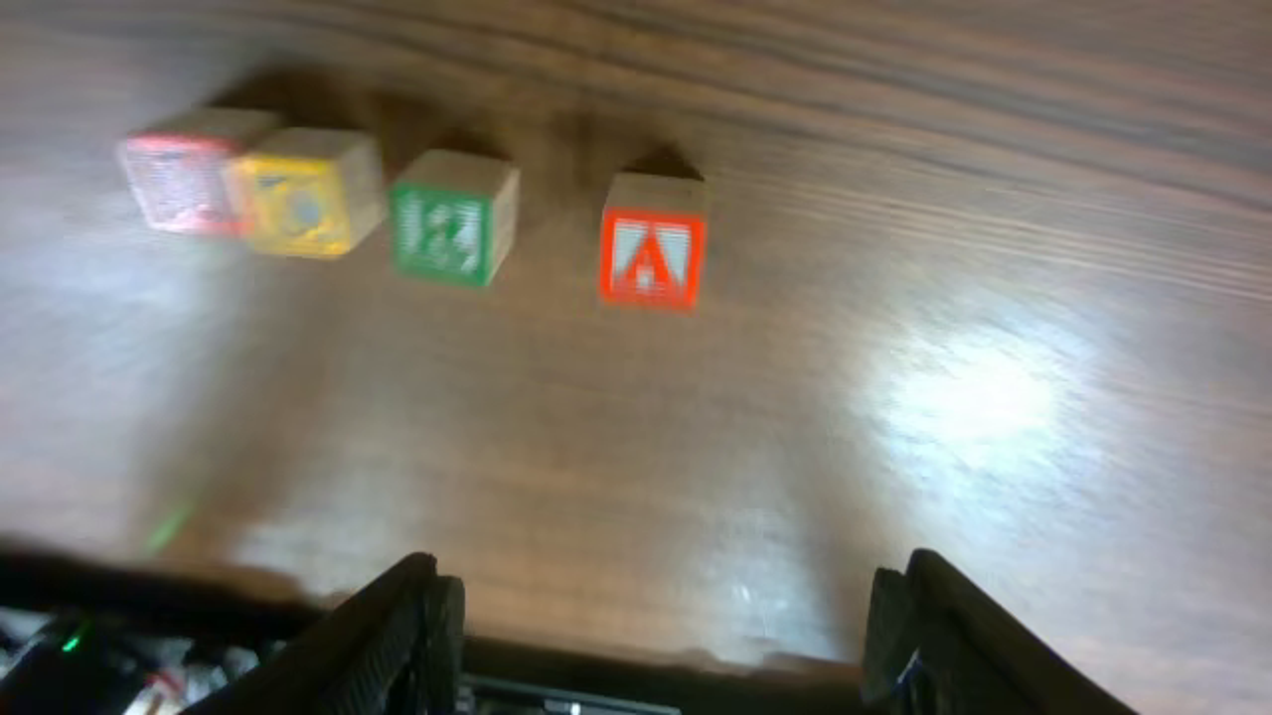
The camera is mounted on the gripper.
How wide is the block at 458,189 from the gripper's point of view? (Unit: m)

approx. 0.037 m

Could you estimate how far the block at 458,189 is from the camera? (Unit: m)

approx. 0.184 m

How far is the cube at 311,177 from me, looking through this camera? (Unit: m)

approx. 0.181 m

